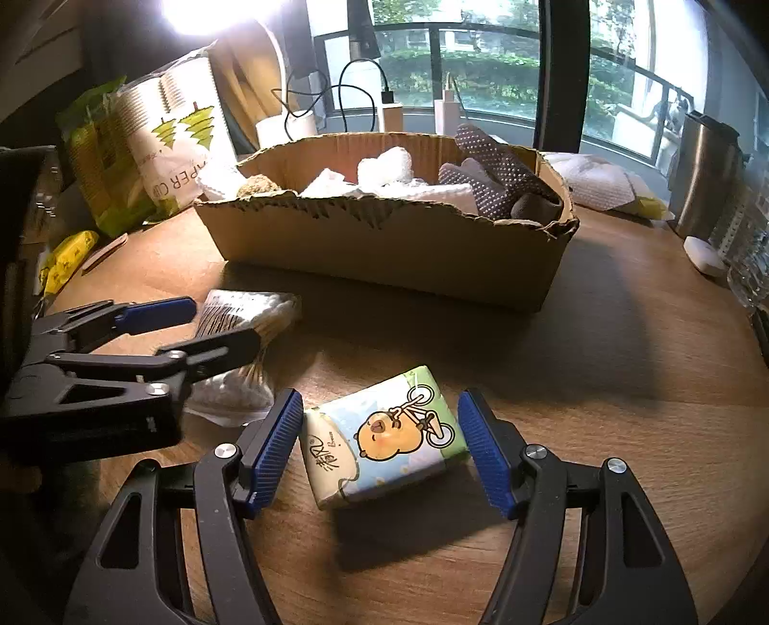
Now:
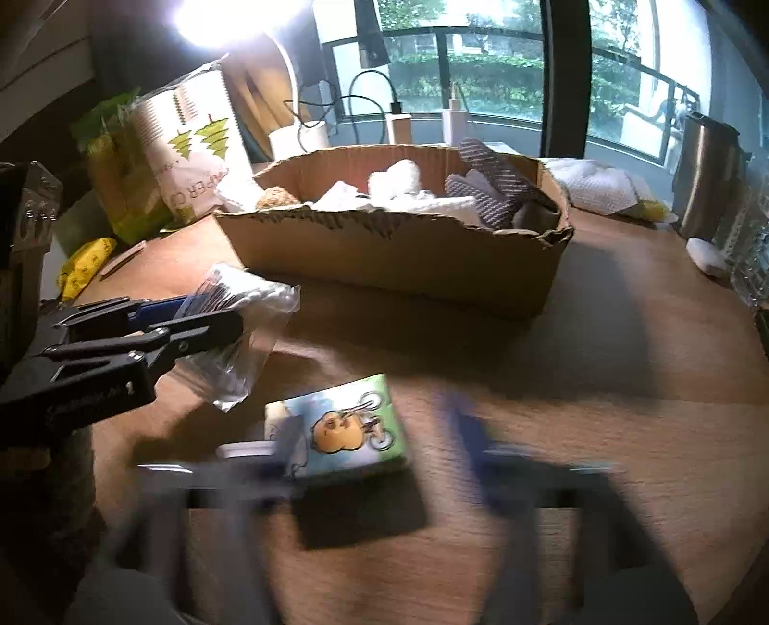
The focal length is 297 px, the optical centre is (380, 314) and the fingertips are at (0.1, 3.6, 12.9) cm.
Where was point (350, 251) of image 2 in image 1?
[337, 242]
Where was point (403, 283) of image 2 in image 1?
[395, 278]
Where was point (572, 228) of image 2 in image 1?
[577, 219]
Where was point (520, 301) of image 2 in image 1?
[520, 296]
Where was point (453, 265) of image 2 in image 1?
[449, 258]
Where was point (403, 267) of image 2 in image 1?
[395, 260]
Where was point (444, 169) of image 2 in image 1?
[438, 158]
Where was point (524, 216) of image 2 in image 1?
[524, 206]
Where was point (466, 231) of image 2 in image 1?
[464, 220]
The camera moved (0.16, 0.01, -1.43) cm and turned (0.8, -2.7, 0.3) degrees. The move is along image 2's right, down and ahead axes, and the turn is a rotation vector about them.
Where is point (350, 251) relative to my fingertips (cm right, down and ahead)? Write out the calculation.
Match in image 1: (337, 242)
Lens distortion: small
Corrected for the turn = (337, 242) rotated by (-0.8, 2.7, -0.3) degrees = (351, 247)
Shift in y = 247 - 251 = -4 px, too small to triangulate
Depth ≈ 18.9 cm
Right of the camera = (x - centre x) × depth / focal length = (350 - 380) × 18.9 / 297 = -1.9 cm
Down from the camera = (y - centre y) × depth / focal length = (251 - 314) × 18.9 / 297 = -4.0 cm
Offset = (right, down, depth) - fingertips = (-1.9, -4.0, 18.9) - (0.1, 3.6, 12.9) = (-2.0, -7.6, 6.0) cm
Between the fingers? no
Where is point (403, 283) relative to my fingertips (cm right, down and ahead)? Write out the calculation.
Match in image 1: (395, 278)
Lens distortion: small
Corrected for the turn = (395, 278) rotated by (-0.8, 2.7, -0.3) degrees = (409, 282)
Shift in x = 409 - 403 = 6 px, too small to triangulate
Depth ≈ 19.9 cm
Right of the camera = (x - centre x) × depth / focal length = (403 - 380) × 19.9 / 297 = 1.5 cm
Down from the camera = (y - centre y) × depth / focal length = (283 - 314) × 19.9 / 297 = -2.1 cm
Offset = (right, down, depth) - fingertips = (1.5, -2.1, 19.9) - (0.1, 3.6, 12.9) = (1.4, -5.7, 7.0) cm
Between the fingers? no
